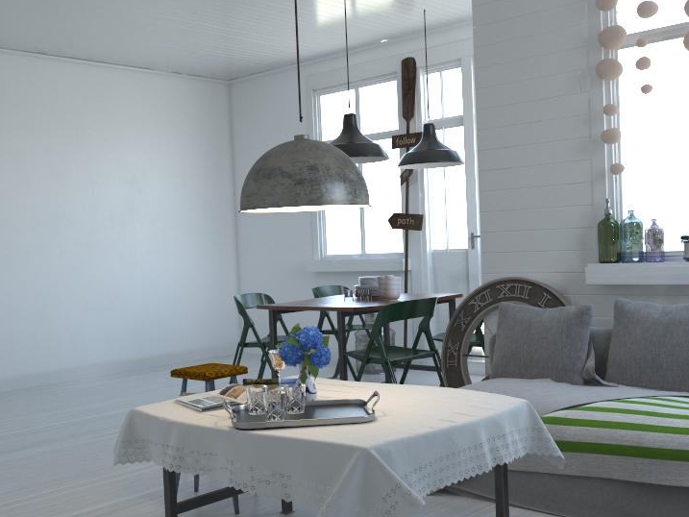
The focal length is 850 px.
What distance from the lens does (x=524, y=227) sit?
19.9 feet

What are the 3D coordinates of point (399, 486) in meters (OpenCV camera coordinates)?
(0.19, 0.79, 2.97)

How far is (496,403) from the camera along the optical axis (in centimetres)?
373

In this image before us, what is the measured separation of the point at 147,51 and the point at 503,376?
19.8ft

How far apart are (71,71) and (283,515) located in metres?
6.82

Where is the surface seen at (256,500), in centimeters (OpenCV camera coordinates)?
(-50, 136, 476)

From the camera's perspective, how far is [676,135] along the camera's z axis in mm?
5432

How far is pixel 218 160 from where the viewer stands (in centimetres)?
1127

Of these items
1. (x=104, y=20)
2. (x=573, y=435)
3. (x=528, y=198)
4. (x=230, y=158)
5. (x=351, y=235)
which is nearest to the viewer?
(x=573, y=435)

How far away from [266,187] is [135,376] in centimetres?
662

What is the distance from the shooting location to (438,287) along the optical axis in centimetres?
943

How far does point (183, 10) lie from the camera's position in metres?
7.95

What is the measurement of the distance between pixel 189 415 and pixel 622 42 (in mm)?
3648

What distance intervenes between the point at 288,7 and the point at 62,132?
3.17m

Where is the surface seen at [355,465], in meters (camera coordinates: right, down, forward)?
(0.04, 0.72, 2.98)

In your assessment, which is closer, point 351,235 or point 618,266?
point 618,266

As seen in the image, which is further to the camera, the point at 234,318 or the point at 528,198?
the point at 234,318

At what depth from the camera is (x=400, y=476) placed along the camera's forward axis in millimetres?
3083

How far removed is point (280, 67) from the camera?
10.8 metres

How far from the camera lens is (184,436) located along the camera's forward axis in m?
3.50

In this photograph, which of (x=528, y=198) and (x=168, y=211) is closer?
(x=528, y=198)

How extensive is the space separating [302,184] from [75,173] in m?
6.77

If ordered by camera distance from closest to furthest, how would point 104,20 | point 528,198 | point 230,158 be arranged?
point 528,198 → point 104,20 → point 230,158
